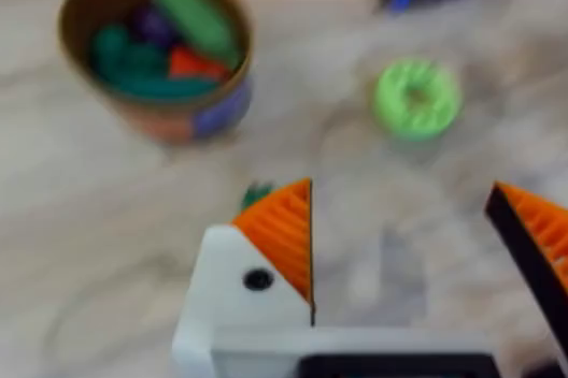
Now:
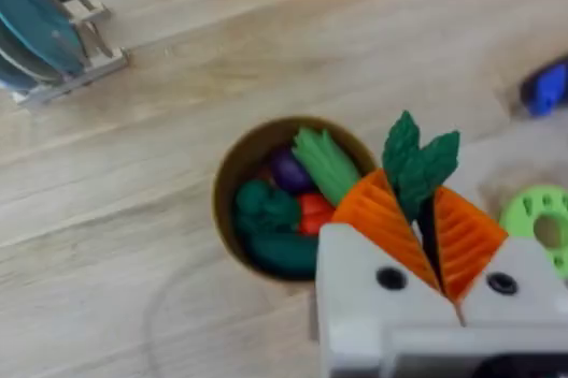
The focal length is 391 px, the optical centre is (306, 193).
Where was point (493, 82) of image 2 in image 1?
out of view
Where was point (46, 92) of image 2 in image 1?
out of view
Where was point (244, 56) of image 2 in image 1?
out of view
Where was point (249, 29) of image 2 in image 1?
out of view
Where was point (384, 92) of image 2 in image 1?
out of view
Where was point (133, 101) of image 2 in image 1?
out of view
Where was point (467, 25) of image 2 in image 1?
out of view
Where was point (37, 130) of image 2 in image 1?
out of view
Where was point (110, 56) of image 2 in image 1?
out of view
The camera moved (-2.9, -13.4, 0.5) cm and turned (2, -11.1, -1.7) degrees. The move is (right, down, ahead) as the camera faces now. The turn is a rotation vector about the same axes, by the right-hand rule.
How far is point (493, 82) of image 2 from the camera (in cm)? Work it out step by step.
In image 1: out of view, so can't triangulate
Estimated depth ≈ 46.7 cm
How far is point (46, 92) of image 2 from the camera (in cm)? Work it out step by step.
In image 1: out of view, so can't triangulate
Estimated depth ≈ 46.6 cm
